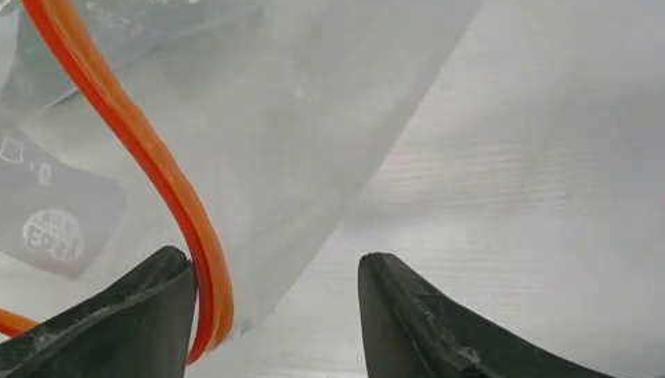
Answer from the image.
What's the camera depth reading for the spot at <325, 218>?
0.384m

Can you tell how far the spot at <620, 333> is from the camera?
0.323m

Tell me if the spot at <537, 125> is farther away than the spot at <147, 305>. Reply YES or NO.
YES

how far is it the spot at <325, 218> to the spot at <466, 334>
0.292m

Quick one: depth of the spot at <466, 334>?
0.094m

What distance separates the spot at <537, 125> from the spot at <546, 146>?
0.013m

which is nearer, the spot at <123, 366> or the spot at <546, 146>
the spot at <123, 366>

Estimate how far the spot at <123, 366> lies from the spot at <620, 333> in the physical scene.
0.295m

